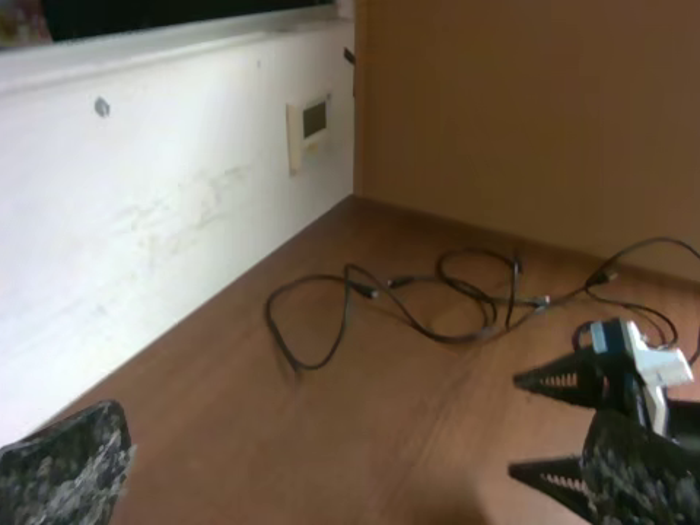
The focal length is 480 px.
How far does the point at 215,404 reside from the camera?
0.604m

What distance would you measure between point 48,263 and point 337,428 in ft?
1.240

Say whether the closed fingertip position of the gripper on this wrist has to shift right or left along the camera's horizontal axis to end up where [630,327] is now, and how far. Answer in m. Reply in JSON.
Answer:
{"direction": "right", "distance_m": 0.206}

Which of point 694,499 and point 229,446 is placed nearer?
point 694,499

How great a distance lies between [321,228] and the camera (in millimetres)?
992

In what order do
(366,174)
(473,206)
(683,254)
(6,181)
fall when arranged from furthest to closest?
1. (366,174)
2. (473,206)
3. (683,254)
4. (6,181)

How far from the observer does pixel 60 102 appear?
1.623 ft

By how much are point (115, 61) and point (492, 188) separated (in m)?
0.702

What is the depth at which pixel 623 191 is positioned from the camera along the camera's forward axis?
83.7cm

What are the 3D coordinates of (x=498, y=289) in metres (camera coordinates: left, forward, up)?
(-0.258, 0.814, -0.047)

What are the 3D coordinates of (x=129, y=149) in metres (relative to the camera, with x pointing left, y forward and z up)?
(0.267, 0.580, 0.137)

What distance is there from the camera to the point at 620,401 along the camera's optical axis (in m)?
0.340

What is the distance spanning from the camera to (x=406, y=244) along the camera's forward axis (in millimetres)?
942

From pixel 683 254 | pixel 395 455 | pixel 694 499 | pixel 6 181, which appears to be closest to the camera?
pixel 694 499

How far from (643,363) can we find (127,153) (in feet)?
1.887

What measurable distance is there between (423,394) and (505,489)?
0.499ft

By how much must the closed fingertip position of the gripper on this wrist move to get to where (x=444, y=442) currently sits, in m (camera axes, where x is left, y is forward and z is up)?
(-0.109, 0.458, -0.179)

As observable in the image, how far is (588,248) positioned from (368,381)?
55.8 cm

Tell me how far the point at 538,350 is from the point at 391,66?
62.4 cm

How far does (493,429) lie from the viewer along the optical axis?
1.867 ft

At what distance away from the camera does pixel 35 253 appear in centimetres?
51.5

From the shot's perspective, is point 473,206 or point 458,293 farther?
point 473,206

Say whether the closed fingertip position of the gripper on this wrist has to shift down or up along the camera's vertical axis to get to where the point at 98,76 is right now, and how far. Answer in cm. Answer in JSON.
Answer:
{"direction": "up", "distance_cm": 23.7}

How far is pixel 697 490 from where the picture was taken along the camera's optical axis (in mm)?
65

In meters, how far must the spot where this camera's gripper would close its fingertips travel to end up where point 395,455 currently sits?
0.485

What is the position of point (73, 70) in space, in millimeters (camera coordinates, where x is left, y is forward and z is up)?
(288, 500, 200)

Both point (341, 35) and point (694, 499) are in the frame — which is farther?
point (341, 35)
